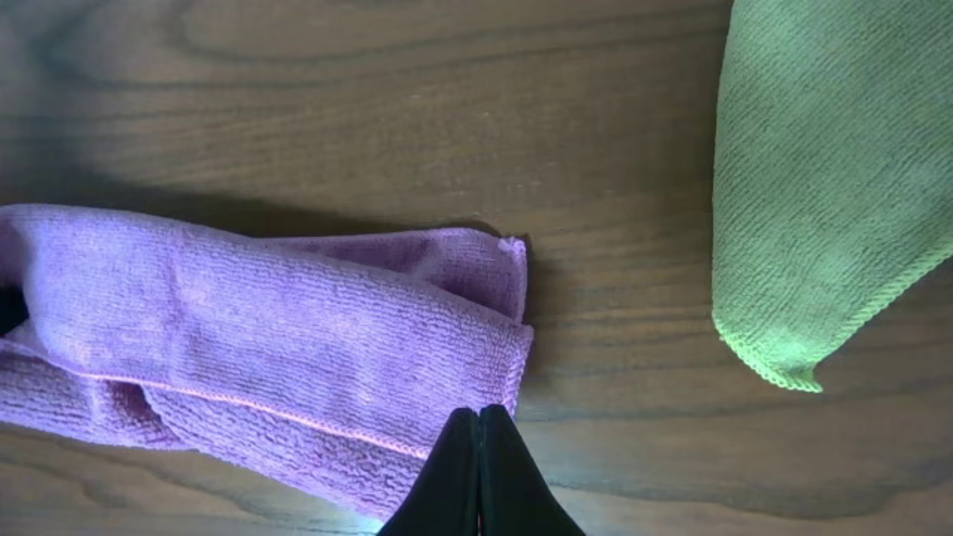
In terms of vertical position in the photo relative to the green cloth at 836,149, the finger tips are further down.
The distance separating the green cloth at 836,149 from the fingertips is 15.2 centimetres.
